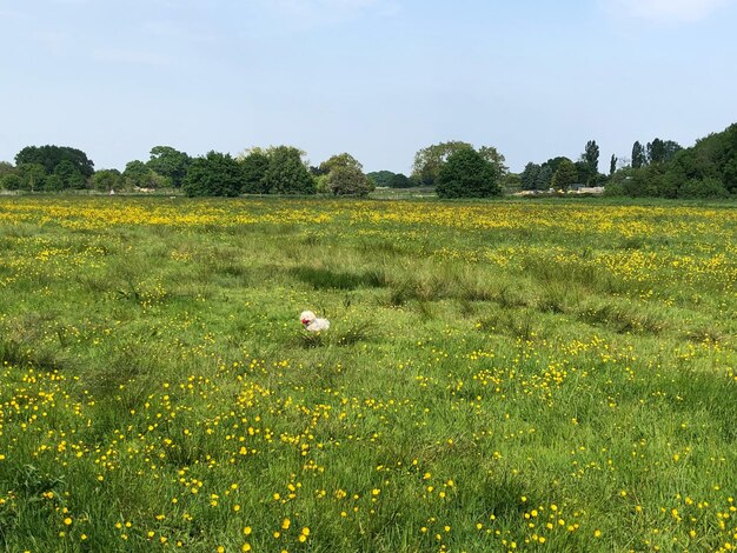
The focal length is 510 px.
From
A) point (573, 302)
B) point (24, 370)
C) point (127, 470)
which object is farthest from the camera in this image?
point (573, 302)

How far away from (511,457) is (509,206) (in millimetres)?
47343

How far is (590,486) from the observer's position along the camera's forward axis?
383cm

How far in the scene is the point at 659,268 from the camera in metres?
14.0

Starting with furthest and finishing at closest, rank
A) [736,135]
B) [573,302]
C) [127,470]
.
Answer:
[736,135], [573,302], [127,470]

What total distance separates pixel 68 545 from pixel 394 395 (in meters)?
3.30

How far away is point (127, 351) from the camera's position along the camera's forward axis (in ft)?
21.9

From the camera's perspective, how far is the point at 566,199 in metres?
73.3

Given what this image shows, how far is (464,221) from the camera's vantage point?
29250 mm

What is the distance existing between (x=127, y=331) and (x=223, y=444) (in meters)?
4.43

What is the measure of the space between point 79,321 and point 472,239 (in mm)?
15054

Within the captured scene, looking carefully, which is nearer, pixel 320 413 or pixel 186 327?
pixel 320 413

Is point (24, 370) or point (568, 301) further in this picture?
point (568, 301)

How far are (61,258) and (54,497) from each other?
12128 mm

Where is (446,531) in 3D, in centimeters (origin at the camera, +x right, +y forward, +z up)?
(49, 317, -159)

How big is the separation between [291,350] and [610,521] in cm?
465

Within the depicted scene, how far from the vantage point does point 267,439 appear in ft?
13.9

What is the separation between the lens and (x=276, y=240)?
18.5 meters

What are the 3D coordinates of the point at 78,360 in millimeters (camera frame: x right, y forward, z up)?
(-3644, 6391, -1057)

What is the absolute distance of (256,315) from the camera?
8961 mm

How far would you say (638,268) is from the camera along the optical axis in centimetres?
1391

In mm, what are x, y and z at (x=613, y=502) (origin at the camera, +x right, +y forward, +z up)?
(1768, 3666, -1632)

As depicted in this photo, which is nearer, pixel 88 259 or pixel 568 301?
pixel 568 301
